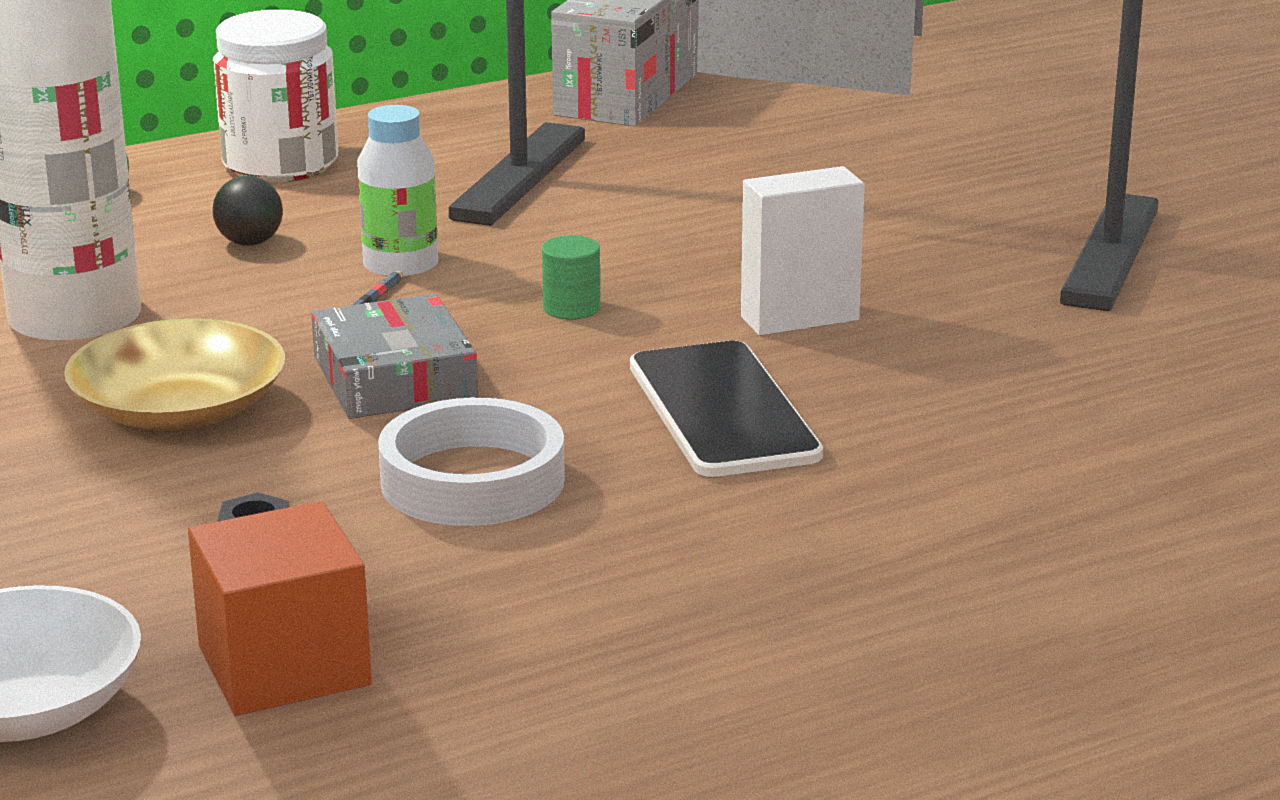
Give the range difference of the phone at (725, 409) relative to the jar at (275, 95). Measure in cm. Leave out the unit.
-28

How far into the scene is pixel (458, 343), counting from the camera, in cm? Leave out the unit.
134

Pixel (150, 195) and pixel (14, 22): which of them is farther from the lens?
pixel (150, 195)

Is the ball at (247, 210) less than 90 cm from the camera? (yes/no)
No.

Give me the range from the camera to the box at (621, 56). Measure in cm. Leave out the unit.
171

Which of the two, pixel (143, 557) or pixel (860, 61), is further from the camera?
pixel (860, 61)

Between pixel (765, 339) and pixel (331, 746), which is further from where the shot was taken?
pixel (765, 339)

